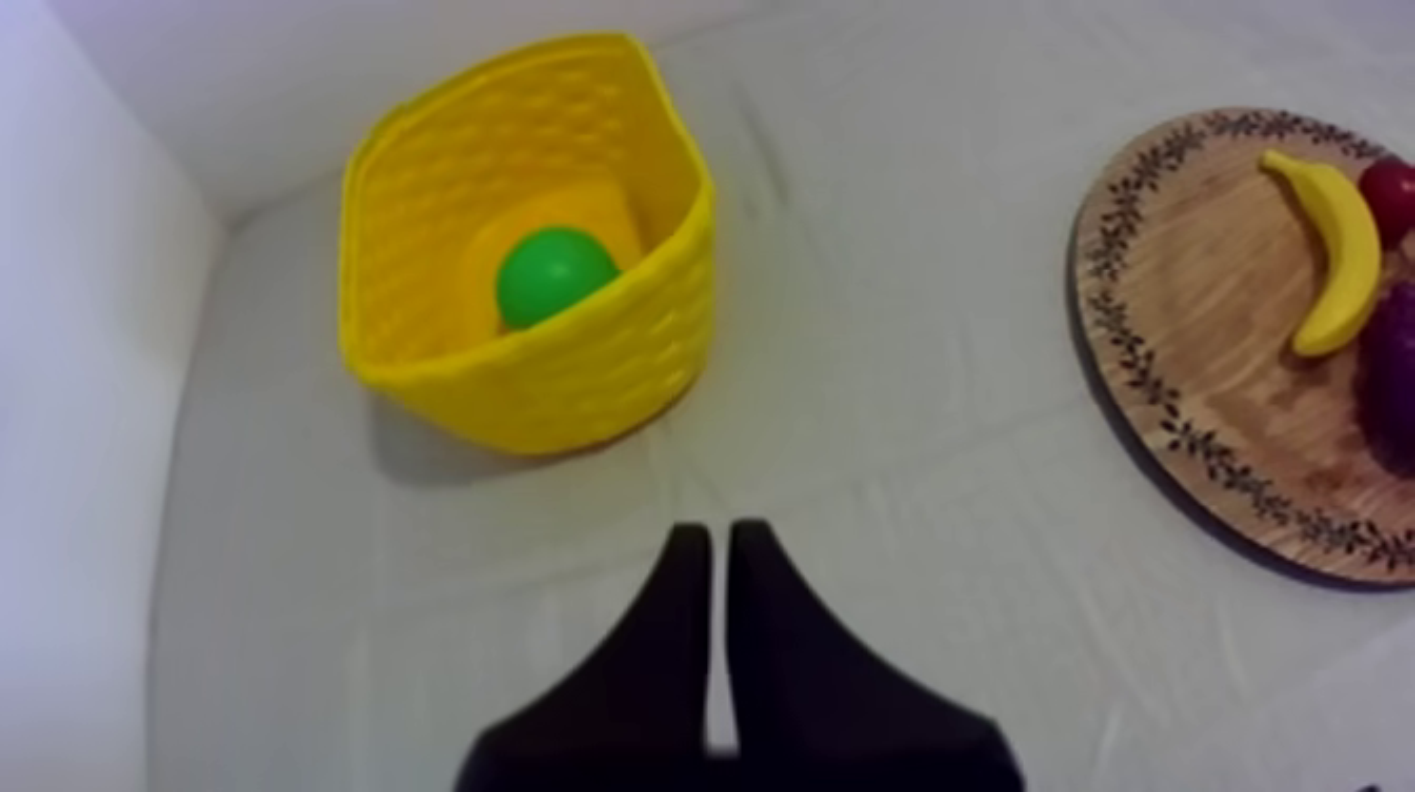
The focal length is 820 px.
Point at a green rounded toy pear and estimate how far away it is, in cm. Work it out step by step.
Position in the image: (552, 276)
Opposite edges: (497, 300), (597, 242)
Apparent size = √((597 − 497)² + (300 − 242)²) = 116 px
Actual size ≈ 6.4 cm
Depth = focal length × actual size / apparent size = 820 × 6.4 / 116 = 45.2 cm
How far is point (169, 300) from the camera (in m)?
0.572
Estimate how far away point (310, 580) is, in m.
0.444
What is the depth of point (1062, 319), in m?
0.407
